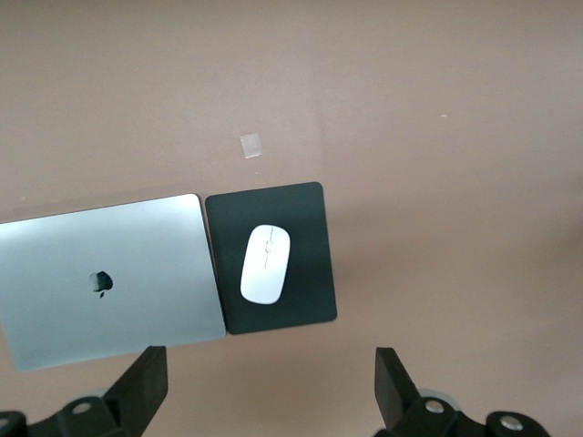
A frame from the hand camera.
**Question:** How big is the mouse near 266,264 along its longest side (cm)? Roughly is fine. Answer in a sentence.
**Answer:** Physically, the mouse near 266,264 is about 11 cm in length.

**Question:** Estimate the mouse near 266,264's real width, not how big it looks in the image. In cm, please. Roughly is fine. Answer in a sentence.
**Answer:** Width-wise, the mouse near 266,264 comes in at 6 cm.

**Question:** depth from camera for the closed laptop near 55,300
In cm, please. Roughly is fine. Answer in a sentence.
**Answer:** The estimated depth of the closed laptop near 55,300 from the camera is 49 cm.

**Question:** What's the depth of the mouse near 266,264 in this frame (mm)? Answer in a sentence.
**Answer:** The camera is separated from the mouse near 266,264 by 480 mm.

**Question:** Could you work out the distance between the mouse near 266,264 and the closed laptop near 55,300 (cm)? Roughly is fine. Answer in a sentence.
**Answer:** The distance from the mouse near 266,264 to the closed laptop near 55,300 is 30 cm.

